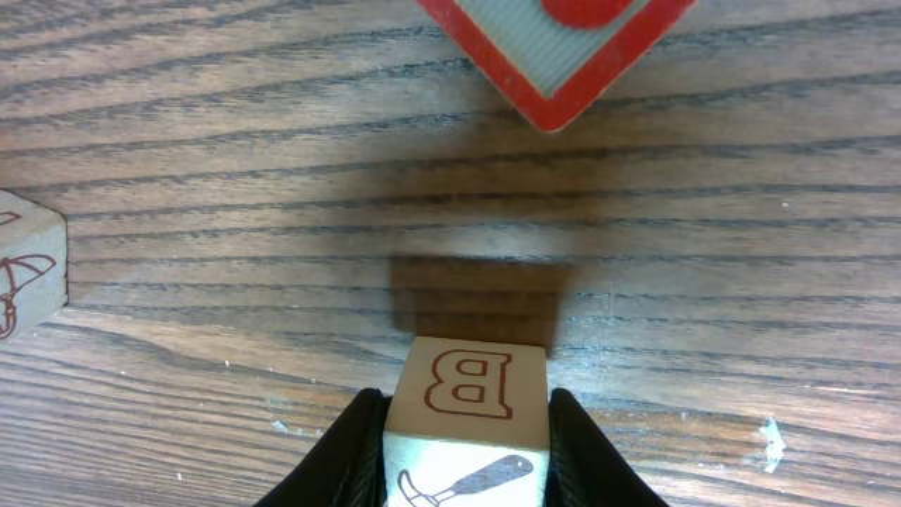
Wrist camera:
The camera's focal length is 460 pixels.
**Question:** what sideways move puts the gripper in line with the pale wooden cube at (468,431) (millimetres)?
**Answer:** Right 4 mm

